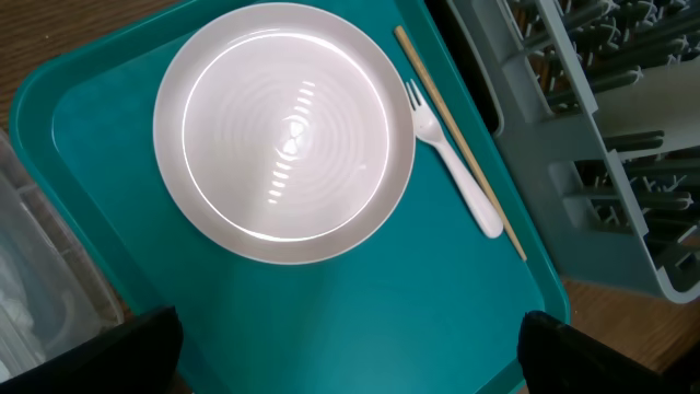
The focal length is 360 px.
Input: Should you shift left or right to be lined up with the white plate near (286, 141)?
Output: left
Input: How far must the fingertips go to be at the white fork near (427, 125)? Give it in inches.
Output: 9.1 inches from the fingertips.
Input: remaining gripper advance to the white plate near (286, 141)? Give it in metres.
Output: 0.190 metres.
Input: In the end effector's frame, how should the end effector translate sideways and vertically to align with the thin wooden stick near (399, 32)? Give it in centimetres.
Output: To center the thin wooden stick near (399, 32) on the tool axis, the gripper moves 4.0 centimetres right and 6.7 centimetres up.
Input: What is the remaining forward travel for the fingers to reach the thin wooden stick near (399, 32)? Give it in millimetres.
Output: The thin wooden stick near (399, 32) is 249 millimetres ahead.
